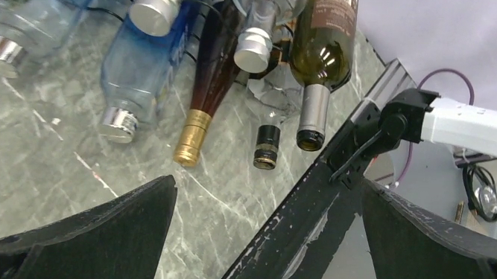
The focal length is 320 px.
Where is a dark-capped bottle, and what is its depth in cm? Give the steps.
Location: (321, 53)
Endpoints: (291, 55), (352, 60)
Apparent size = √((352 − 291)² + (60 − 55)²) = 61 px
Actual size ≈ 7.2 cm
Distance = focal length × actual size / apparent size = 320 × 7.2 / 61 = 37.8 cm
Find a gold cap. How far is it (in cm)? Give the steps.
Location: (198, 119)
Endpoints: (182, 165), (201, 111)
Apparent size = √((201 − 182)² + (165 − 111)²) = 57 px
Actual size ≈ 6.7 cm
Distance = focal length × actual size / apparent size = 320 × 6.7 / 57 = 37.6 cm
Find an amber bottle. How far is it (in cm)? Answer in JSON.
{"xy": [218, 70], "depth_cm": 40.3}
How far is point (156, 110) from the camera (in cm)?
33.6
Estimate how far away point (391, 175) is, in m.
0.63
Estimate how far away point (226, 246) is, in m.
0.40
